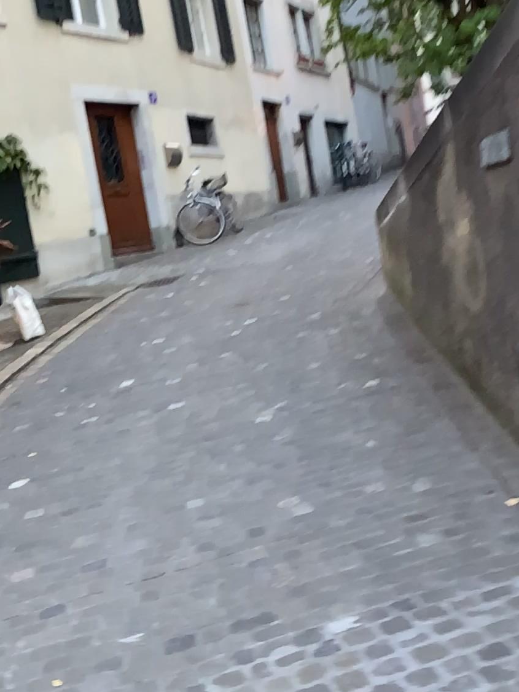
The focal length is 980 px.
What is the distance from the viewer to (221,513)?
4071 mm

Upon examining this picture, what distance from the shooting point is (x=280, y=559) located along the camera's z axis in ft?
11.5

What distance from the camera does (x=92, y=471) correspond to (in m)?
5.02

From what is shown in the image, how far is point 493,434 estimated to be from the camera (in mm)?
4301

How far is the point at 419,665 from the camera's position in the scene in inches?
103

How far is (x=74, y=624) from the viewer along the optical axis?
3376 millimetres

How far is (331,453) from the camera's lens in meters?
4.51

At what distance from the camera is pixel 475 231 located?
4489 mm
